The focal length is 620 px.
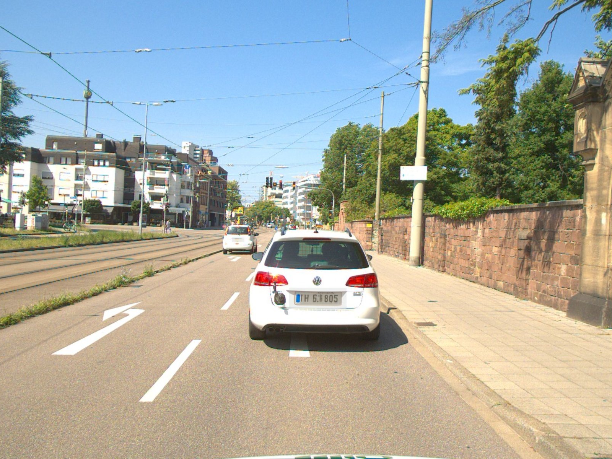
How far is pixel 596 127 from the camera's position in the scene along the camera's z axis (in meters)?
10.2

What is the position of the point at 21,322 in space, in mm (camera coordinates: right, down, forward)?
(-4272, 1326, 9328)

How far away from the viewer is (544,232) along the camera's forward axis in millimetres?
12361

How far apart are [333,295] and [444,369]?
1454 mm

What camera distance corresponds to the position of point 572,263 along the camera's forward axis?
1082 centimetres

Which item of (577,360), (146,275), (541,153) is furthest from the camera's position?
(541,153)

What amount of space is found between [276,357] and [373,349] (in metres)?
1.21

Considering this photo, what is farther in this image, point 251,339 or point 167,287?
point 167,287

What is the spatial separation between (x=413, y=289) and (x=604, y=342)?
6242 millimetres

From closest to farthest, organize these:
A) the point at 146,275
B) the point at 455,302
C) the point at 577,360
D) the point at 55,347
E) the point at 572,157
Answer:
the point at 577,360, the point at 55,347, the point at 572,157, the point at 455,302, the point at 146,275

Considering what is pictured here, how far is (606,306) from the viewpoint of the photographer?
33.0ft

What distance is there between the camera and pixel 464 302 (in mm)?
11683

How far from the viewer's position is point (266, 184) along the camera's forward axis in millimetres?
64104

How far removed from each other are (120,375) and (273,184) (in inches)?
2323

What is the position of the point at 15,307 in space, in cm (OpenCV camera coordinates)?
(-487, 124, 1038)

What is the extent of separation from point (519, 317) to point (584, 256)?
1.53m

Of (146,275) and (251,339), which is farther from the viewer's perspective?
(146,275)

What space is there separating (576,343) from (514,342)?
772 millimetres

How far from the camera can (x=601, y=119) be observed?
393 inches

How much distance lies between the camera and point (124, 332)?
339 inches

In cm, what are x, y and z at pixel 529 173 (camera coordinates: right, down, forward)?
(1911, -459, 5273)

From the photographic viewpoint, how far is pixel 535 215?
42.2ft

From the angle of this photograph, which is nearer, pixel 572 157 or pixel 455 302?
pixel 572 157
